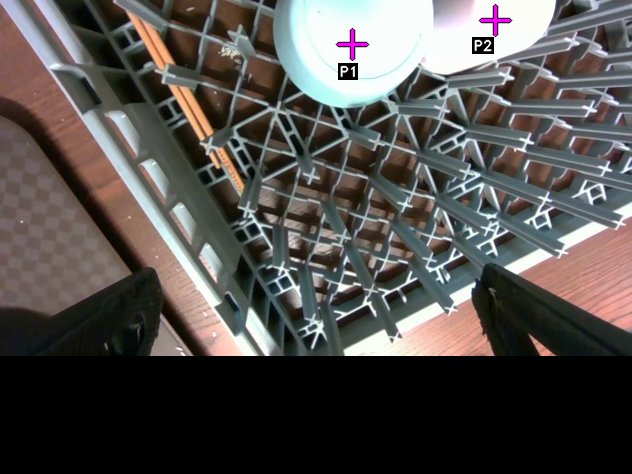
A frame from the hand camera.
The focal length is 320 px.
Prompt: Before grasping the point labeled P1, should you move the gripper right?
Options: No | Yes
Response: Yes

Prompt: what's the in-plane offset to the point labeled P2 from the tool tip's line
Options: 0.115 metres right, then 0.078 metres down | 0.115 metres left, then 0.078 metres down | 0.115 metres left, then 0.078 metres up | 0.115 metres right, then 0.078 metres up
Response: 0.115 metres right, then 0.078 metres up

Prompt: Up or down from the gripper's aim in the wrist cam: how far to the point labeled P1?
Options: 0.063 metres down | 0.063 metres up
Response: 0.063 metres up

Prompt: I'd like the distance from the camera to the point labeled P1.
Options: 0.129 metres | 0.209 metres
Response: 0.209 metres

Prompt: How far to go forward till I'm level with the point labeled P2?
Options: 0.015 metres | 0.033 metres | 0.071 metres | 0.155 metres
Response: 0.155 metres

